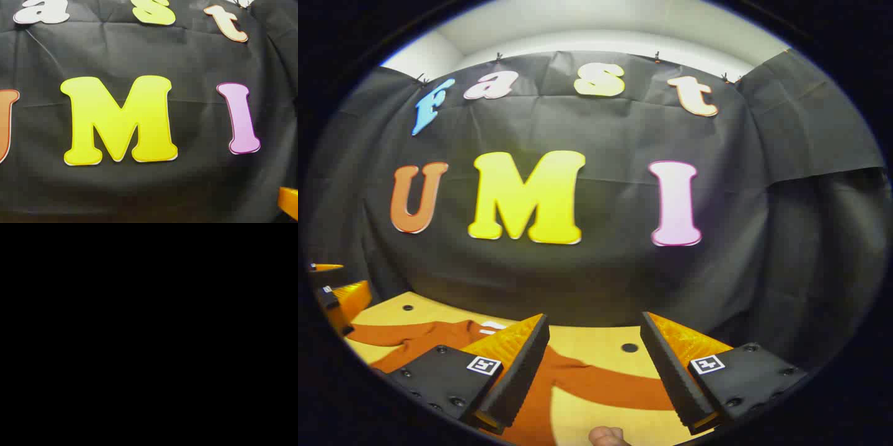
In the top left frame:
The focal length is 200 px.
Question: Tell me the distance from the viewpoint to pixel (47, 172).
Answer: 478 mm

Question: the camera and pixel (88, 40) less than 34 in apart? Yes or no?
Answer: yes

